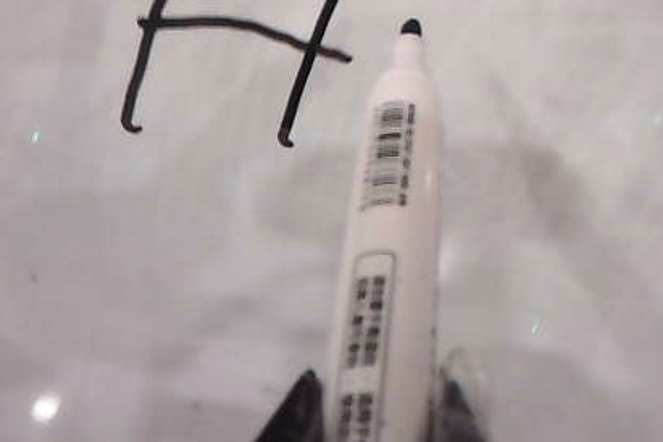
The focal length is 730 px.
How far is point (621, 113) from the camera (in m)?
0.18
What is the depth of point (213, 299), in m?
0.23
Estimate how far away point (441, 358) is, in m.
0.22
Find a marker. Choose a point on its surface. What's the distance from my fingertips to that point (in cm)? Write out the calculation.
Where the fingertips would meet: pixel (369, 402), depth ≈ 9.6 cm
Marker: pixel (384, 329), depth ≈ 9.8 cm
Ahead = object depth − fingertip depth = 9.8 − 9.6 = 0.2 cm
Right of the fingertips ≈ 0.2 cm
Down from the fingertips ≈ -0.9 cm
Straight-line distance = √(ahead² + right² + down²) = √(0.2² + 0.2² + (-0.9)²) = 0.9 cm
